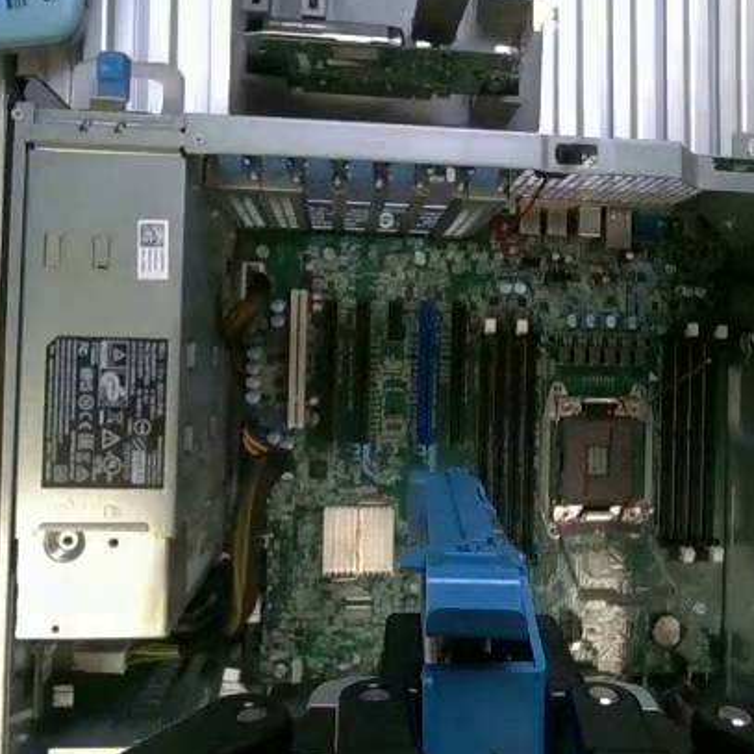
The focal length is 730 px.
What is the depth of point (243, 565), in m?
0.383
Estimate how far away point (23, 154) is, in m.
0.305
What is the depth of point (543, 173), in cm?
34.2
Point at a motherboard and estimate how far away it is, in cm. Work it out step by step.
Location: (536, 354)
Edges: (252, 445), (717, 445)
Apparent size = 717 - 252 = 465 px
True size: about 30.6 cm
Distance = focal length * true size / apparent size = 730 * 30.6 / 465 = 48.0 cm
